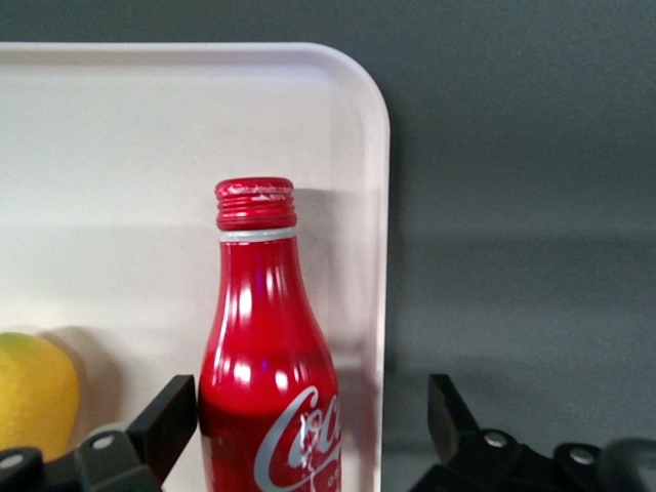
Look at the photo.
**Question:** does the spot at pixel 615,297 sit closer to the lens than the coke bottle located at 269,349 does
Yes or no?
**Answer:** No

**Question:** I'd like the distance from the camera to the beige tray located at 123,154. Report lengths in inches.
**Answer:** 6.9 in

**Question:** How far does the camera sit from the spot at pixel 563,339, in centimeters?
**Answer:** 17.7 cm

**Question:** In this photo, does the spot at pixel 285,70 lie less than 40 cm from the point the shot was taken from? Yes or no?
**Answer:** Yes

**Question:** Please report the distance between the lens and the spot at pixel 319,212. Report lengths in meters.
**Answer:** 0.174 m

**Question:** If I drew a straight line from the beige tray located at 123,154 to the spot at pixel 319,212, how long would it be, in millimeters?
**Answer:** 91 mm

